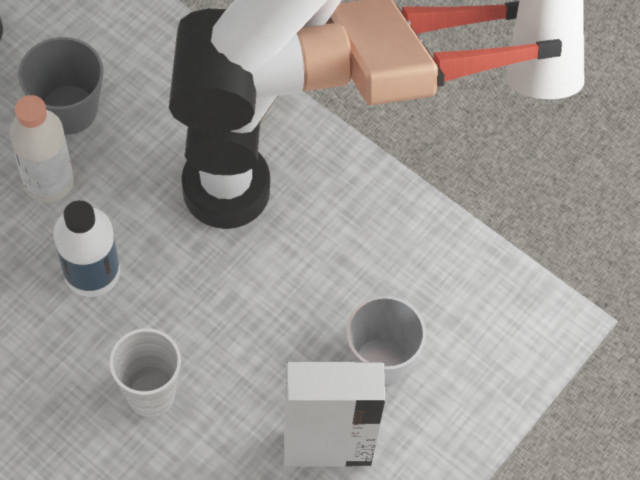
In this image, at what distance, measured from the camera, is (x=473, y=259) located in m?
1.649

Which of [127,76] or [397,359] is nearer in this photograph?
[397,359]

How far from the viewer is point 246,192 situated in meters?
1.635

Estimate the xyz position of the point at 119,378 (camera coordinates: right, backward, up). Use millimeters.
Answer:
(-195, -1508, -135)

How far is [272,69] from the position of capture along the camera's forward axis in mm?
1289

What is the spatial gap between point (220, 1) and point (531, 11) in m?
1.582

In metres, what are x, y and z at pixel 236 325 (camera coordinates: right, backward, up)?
(-0.086, -1.605, -0.089)

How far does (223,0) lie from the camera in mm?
2858

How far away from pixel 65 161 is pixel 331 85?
16.09 inches

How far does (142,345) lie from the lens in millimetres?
1521

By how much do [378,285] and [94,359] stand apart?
305mm

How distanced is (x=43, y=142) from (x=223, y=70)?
0.359 meters

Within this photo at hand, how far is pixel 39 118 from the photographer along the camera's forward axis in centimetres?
153.4

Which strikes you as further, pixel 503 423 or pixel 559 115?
pixel 559 115

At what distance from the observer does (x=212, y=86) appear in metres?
1.258

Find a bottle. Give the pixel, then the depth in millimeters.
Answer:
(86, 249), 1526 millimeters

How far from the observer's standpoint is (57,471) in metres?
1.530
